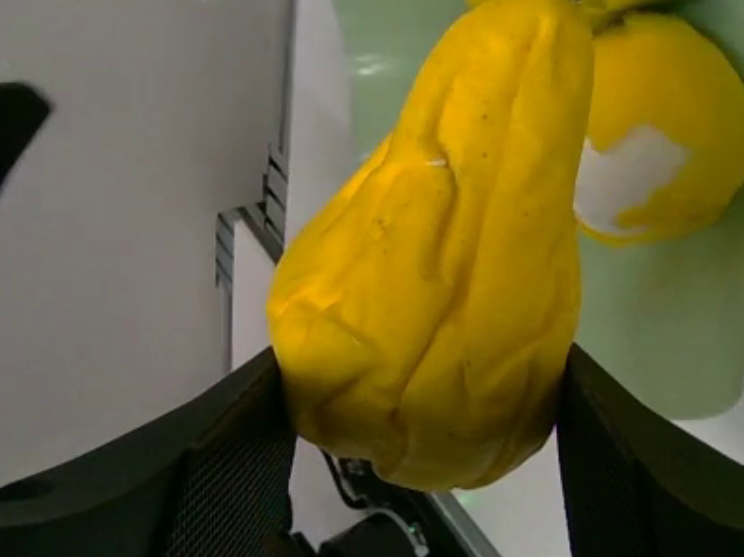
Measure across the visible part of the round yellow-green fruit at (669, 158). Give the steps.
True span ≈ 6.1 cm
Endpoints: (659, 239), (688, 25)
Span in pixels = √((688 − 659)² + (239 − 25)²) = 216 px
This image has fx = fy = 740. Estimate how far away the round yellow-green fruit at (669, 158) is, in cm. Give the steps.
Depth = focal length × true span ÷ span in pixels = 740 × 6.1 ÷ 216 = 20.9 cm
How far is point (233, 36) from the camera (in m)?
0.538
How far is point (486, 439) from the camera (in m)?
0.124
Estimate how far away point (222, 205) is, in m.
0.637
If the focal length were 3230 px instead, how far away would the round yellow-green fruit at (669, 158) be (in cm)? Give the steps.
Depth = focal length × true span ÷ span in pixels = 3230 × 6.1 ÷ 216 = 91.2 cm
